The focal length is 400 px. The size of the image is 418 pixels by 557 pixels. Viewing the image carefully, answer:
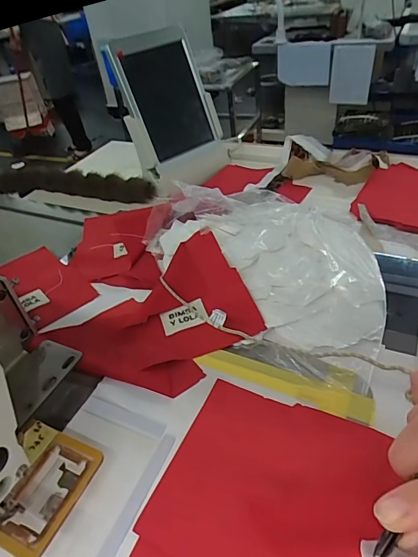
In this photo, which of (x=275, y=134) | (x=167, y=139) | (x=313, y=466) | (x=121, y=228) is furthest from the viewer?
(x=275, y=134)

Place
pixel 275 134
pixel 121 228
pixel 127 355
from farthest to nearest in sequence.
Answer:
pixel 275 134 > pixel 121 228 > pixel 127 355

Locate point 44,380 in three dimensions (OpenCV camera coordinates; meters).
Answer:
(-0.147, 0.091, 0.354)

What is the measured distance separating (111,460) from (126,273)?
0.238 metres

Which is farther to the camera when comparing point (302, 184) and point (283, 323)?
point (302, 184)

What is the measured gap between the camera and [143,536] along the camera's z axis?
281 millimetres

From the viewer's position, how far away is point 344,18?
2.388 m

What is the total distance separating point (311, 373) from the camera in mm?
367

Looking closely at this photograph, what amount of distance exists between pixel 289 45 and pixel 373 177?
5.479ft

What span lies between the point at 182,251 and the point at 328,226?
183 mm

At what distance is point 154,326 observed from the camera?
1.396 feet

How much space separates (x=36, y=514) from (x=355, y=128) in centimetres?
235.2

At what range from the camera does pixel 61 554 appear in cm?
27.8

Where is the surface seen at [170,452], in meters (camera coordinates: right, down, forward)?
(-0.032, 0.143, 0.325)

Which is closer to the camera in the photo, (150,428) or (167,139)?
(150,428)

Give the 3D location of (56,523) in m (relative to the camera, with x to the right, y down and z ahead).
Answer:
(-0.106, 0.169, 0.273)

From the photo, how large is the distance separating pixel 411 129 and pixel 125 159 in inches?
84.20

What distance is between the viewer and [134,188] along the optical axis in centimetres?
67.6

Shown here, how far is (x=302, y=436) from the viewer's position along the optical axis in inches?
12.50

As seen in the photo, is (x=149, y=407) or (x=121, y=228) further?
(x=121, y=228)

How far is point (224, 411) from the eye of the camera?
1.139 ft

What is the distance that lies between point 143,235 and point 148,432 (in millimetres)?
263

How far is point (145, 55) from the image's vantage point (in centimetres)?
59.4
